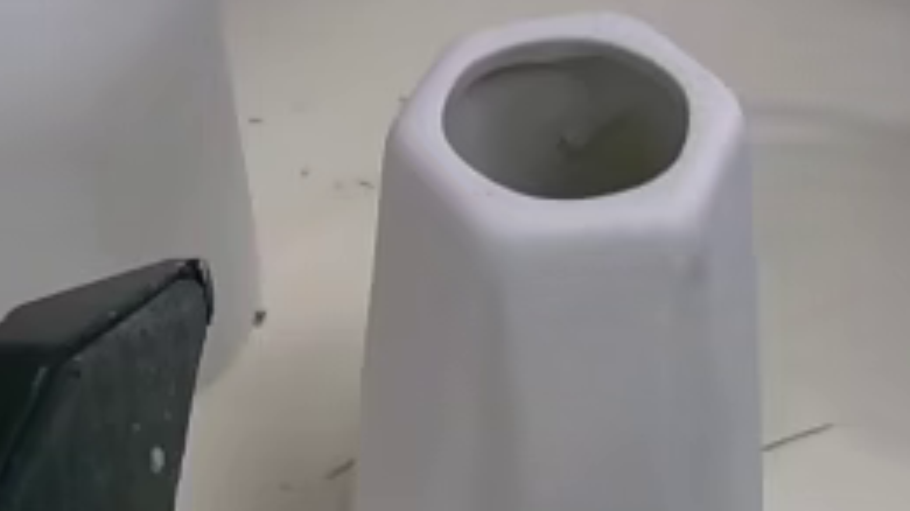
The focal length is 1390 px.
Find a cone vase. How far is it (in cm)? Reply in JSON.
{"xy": [565, 407], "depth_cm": 16.4}
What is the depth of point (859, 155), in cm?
36.1
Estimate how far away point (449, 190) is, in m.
0.154
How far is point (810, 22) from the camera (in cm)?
39.9
